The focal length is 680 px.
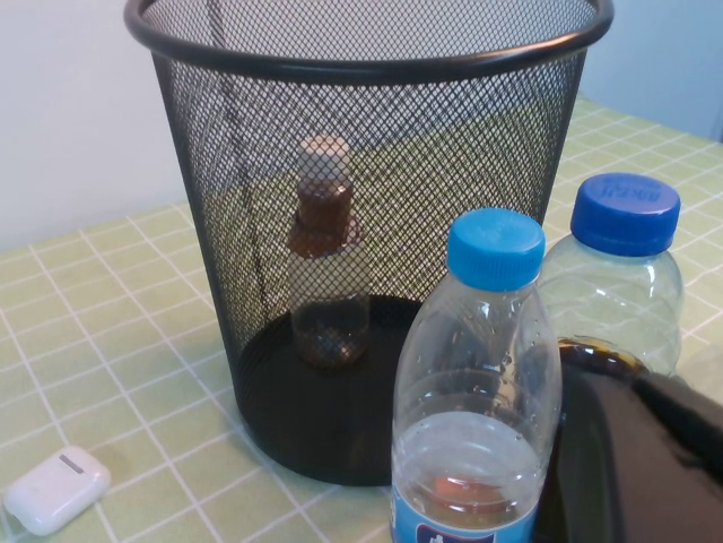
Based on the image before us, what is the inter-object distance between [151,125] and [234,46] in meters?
0.303

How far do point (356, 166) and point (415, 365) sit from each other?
91 millimetres

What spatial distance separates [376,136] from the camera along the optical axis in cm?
27.8

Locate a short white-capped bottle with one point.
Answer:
(325, 260)

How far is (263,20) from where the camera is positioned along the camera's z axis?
0.427 meters

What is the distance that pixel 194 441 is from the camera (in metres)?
0.455

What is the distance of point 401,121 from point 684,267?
43.8 centimetres

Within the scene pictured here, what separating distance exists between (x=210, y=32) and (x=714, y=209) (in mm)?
540

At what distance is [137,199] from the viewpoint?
28.57 inches

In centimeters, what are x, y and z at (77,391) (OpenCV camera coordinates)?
(-20.2, 8.0, 49.7)

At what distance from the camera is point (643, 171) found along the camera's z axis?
77.5 cm

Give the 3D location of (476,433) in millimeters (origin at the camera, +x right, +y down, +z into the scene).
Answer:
(43, 55, 248)

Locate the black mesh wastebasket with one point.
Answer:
(205, 170)

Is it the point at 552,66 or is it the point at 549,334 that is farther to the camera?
the point at 552,66

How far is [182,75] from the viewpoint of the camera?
0.970 ft

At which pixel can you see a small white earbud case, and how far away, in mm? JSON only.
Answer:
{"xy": [57, 490], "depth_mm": 399}

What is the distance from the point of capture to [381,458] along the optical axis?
41.2 centimetres

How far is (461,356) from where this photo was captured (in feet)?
0.789

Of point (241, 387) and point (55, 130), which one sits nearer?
point (241, 387)

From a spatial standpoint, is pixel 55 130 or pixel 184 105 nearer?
pixel 184 105
